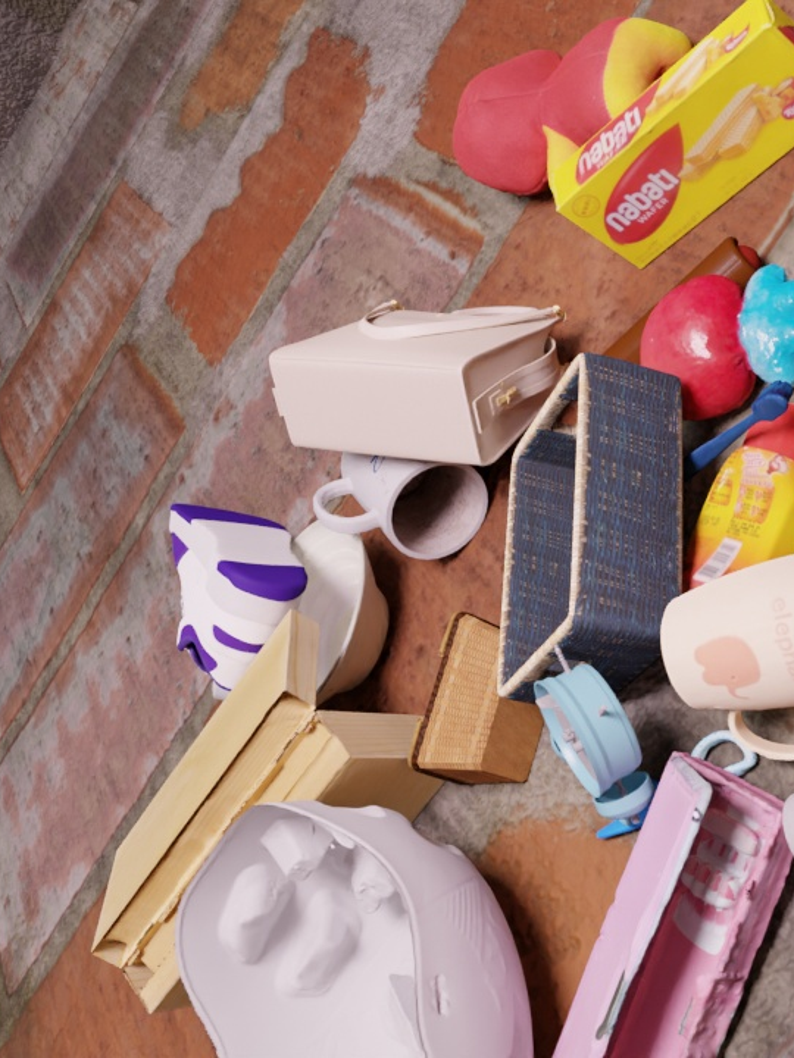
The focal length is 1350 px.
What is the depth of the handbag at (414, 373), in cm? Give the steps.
Opposite edges: (268, 362), (560, 373)
Physical size ≈ 22.1 cm
Apparent size = √((560 - 268)² + (373 - 362)²) = 292 px
Depth = focal length · physical size / apparent size = 1350 · 22.1 / 292 = 102.2 cm
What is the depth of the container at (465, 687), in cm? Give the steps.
Opposite edges: (495, 624), (450, 781)
Physical size ≈ 11.0 cm
Apparent size = √((495 - 450)² + (781 - 624)²) = 163 px
Depth = focal length · physical size / apparent size = 1350 · 11.0 / 163 = 91.1 cm
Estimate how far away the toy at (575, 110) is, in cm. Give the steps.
Opposite edges: (475, 180), (645, 18)
Physical size ≈ 18.9 cm
Apparent size = √((645 - 475)² + (180 - 18)²) = 235 px
Depth = focal length · physical size / apparent size = 1350 · 18.9 / 235 = 108.6 cm
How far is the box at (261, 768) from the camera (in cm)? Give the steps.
Opposite edges: (408, 714), (144, 1006)
Physical size ≈ 27.8 cm
Apparent size = √((408 - 144)² + (1006 - 714)²) = 394 px
Depth = focal length · physical size / apparent size = 1350 · 27.8 / 394 = 95.3 cm
